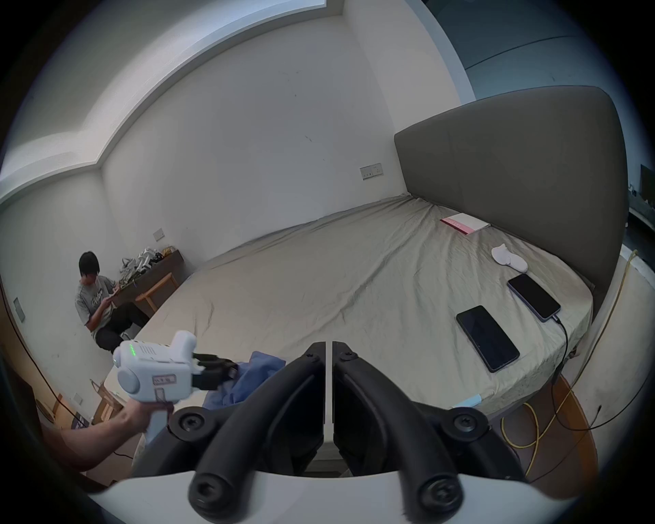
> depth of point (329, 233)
~112.3 centimetres
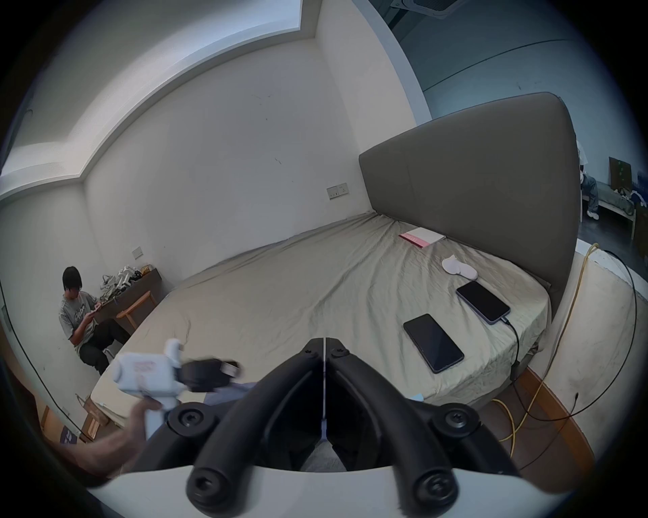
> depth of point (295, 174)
~145.9 centimetres
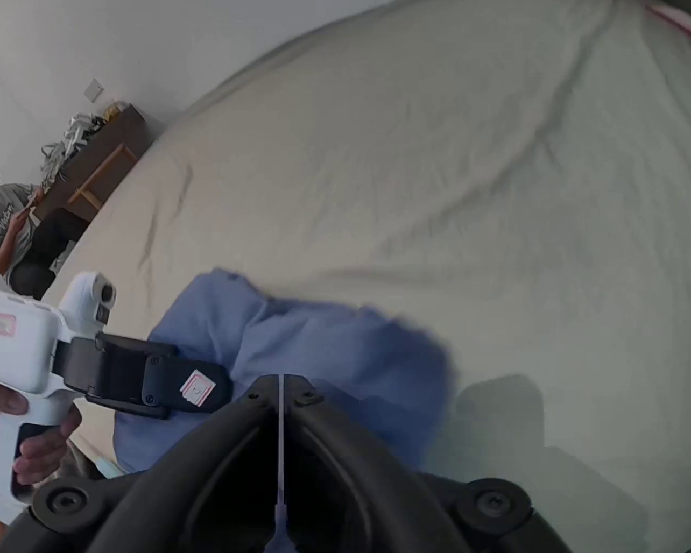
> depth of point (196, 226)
~41.5 centimetres
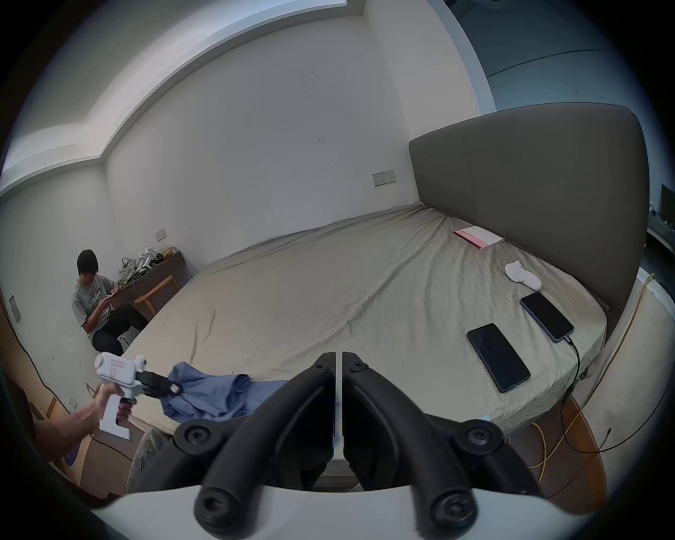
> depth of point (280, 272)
~95.3 centimetres
